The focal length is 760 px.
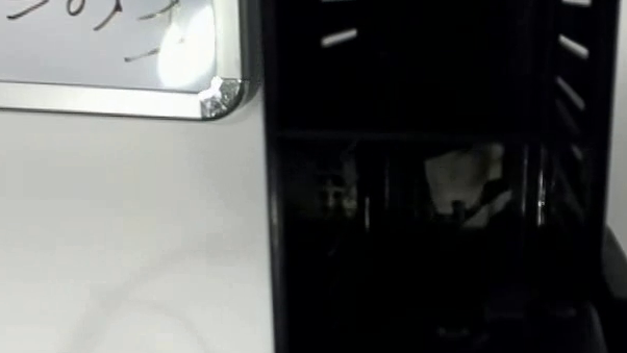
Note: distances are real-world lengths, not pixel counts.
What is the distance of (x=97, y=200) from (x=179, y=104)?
68 mm

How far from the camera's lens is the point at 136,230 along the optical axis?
0.38 meters

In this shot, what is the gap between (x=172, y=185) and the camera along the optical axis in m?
0.37

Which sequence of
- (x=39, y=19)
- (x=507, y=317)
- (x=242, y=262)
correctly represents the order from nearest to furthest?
(x=507, y=317) < (x=39, y=19) < (x=242, y=262)

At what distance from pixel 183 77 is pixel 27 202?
10.5 cm

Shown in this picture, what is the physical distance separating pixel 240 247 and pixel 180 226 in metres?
0.03

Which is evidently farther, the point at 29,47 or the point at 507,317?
the point at 29,47

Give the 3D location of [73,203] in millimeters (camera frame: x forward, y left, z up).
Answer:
(384, 112, -13)

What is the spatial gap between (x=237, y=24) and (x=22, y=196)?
0.14 m

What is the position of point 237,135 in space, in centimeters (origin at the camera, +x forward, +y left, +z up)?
(35.8, 3.3, 1.8)

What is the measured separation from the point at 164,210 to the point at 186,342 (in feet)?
0.24

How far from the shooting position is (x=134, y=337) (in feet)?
1.33

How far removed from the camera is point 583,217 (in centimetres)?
14.6

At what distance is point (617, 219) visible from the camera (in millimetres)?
338

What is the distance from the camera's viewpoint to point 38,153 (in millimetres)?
378

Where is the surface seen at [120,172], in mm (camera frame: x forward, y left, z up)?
(374, 88, 2)

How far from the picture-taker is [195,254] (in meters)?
0.38

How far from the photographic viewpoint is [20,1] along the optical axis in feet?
1.15

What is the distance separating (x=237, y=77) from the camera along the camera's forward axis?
343 millimetres

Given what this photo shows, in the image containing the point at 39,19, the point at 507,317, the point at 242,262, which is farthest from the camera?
the point at 242,262

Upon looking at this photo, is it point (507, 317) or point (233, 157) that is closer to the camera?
point (507, 317)

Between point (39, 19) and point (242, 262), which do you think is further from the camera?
point (242, 262)

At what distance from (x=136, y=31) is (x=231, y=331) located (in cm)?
15.3
